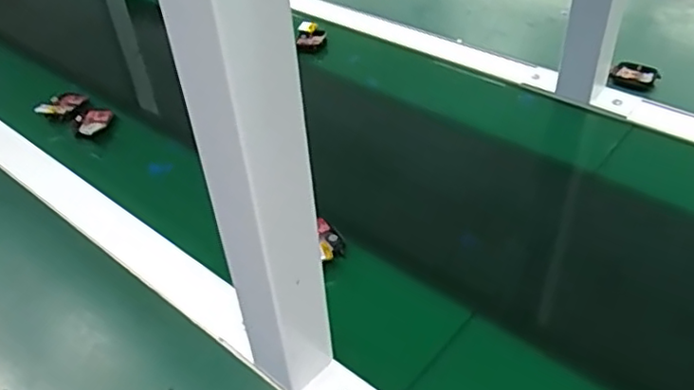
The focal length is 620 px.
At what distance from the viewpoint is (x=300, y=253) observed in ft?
1.139

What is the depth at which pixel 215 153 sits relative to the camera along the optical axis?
297 millimetres

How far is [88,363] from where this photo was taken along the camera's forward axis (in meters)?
0.446

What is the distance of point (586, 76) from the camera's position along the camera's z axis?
635 mm

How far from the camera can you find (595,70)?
63.4 cm

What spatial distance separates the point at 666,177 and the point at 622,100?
0.091 metres

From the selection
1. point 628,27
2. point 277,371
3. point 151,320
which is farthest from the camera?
point 628,27

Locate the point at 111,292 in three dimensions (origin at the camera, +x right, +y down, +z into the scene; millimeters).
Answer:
(-186, 77, 491)

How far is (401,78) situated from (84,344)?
434 mm

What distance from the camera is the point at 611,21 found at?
0.597 meters

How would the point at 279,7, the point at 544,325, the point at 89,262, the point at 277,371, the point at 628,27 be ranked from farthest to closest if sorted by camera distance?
the point at 544,325 > the point at 628,27 > the point at 89,262 > the point at 277,371 > the point at 279,7

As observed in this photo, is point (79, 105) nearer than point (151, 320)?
No

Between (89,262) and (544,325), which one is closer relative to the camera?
(89,262)

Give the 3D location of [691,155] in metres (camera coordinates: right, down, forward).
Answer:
(0.334, -0.038, 0.603)

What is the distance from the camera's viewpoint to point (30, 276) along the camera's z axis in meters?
0.513

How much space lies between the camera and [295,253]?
0.345 m

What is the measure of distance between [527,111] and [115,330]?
1.534 ft

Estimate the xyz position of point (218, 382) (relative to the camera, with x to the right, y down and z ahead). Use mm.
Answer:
(-88, 128, 425)

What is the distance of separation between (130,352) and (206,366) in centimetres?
6.0

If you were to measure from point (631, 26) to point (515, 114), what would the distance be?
0.717ft

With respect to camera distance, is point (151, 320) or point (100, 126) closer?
point (151, 320)

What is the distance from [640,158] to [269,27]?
489 mm

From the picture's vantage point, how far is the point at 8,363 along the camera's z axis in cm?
45.2
